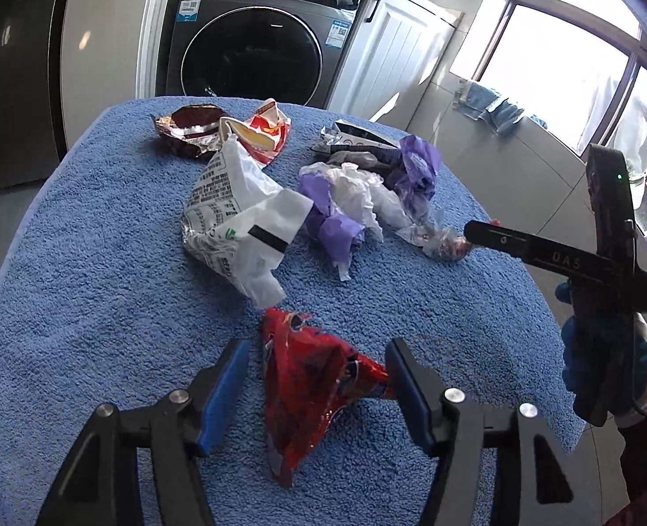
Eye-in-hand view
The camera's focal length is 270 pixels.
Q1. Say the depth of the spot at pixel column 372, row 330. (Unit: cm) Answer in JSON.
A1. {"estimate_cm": 16.9}

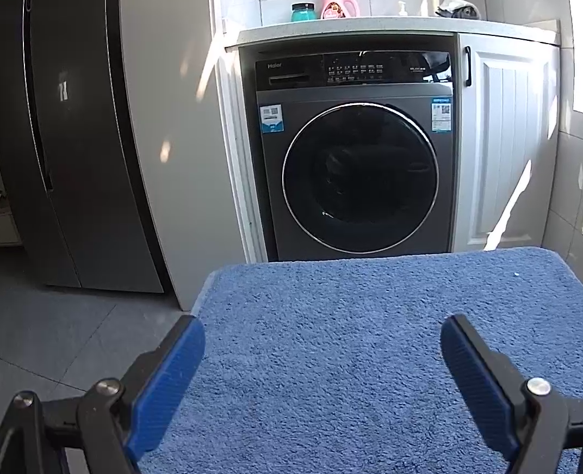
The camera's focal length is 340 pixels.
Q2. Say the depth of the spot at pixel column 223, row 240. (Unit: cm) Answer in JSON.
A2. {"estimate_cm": 106.4}

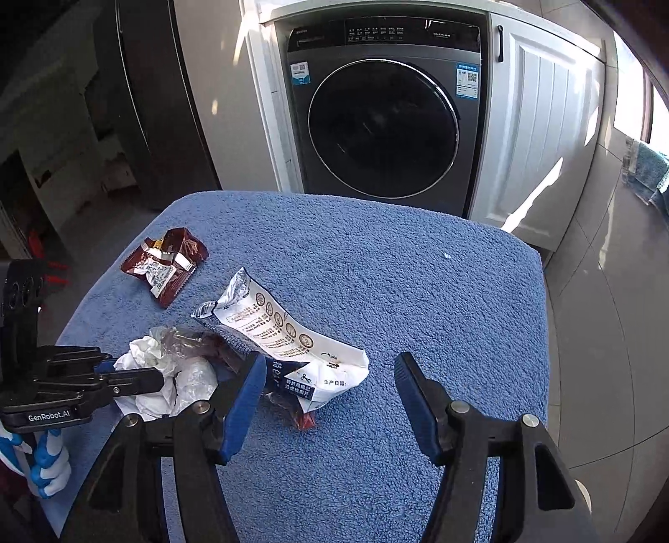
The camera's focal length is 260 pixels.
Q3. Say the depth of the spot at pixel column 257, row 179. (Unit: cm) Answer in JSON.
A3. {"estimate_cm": 91.5}

